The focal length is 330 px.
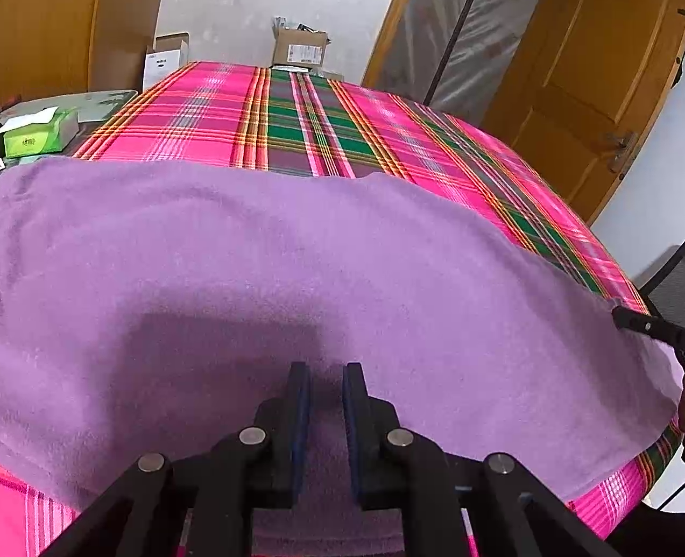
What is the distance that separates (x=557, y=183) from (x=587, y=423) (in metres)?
1.333

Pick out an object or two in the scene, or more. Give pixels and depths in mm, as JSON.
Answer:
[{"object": "pink-green plaid bedspread", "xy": [310, 124], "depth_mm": 350}, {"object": "purple garment", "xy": [251, 286], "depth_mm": 144}]

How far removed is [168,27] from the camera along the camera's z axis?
0.943m

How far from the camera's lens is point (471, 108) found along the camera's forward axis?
166.0cm

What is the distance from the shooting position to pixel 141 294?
12.2 centimetres

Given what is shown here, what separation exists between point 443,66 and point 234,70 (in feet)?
4.783

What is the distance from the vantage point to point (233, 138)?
273 mm

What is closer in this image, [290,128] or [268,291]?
[268,291]

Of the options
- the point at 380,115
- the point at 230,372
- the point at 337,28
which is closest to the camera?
the point at 230,372

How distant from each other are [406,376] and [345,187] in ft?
0.455

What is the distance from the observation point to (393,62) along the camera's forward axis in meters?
1.438

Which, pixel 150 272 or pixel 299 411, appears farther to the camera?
pixel 150 272

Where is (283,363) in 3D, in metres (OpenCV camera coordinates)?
(-0.023, 0.034, 0.126)

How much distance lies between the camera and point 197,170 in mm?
182

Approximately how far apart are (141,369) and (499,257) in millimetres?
237

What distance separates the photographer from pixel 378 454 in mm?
72

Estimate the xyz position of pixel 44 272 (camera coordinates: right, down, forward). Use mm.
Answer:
(-139, -4, 108)

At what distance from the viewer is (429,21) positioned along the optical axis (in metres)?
1.274
